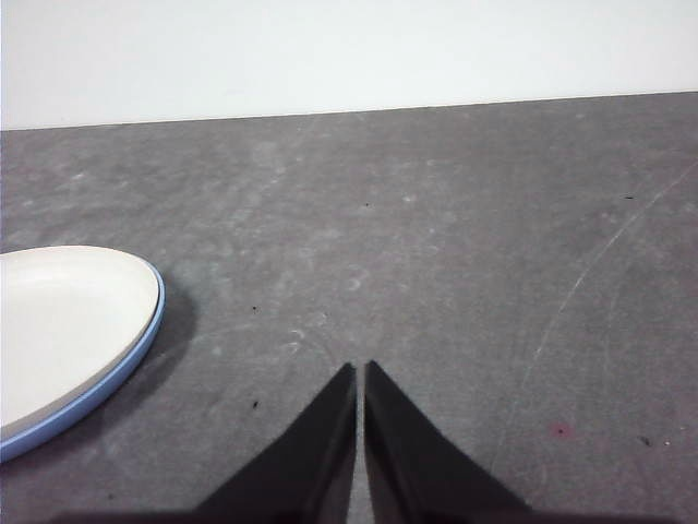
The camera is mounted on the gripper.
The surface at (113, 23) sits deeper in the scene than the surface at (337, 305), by 35.9 cm.
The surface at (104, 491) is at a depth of 23.6 cm.
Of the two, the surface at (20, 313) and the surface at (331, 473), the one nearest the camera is the surface at (331, 473).
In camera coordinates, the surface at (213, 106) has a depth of 74.8 cm.
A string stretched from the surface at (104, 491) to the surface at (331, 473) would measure 20.7 cm.
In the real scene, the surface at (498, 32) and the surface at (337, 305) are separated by 48.8 cm, point to point.
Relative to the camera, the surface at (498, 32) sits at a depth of 64.3 cm.
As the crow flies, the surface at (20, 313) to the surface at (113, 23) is 51.9 cm.
